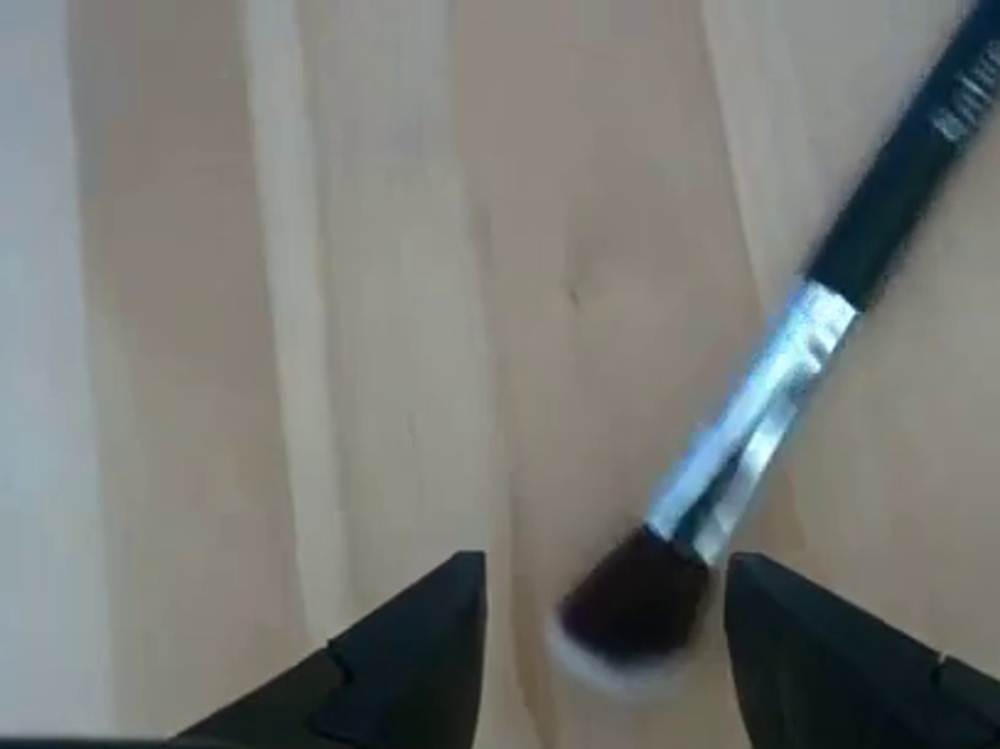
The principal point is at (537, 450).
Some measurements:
(1) hey, could you tell me where the tuft is compared to the gripper's fingertips? i'd like x, y, z in centimeters, with the camera's axes being x right, y up, z backward.
Solution: (0.4, -0.8, -2.6)
(2) I'm trying to figure out where the handle is compared to the tips of the gripper fingers. Can you give me x, y, z in centimeters? The axes follow the camera: x right, y up, z backward.
Solution: (5.1, 6.7, -1.7)
